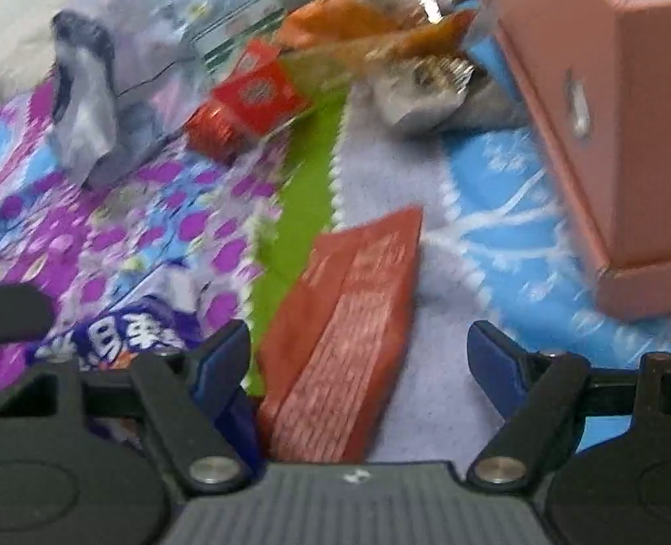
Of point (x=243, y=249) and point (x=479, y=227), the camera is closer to point (x=479, y=227).
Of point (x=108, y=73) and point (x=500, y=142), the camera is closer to point (x=500, y=142).
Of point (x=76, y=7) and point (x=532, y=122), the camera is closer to point (x=532, y=122).
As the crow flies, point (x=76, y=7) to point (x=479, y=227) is 346 millimetres.
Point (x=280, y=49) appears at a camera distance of 349 millimetres.
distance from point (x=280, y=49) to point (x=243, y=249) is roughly 185 millimetres
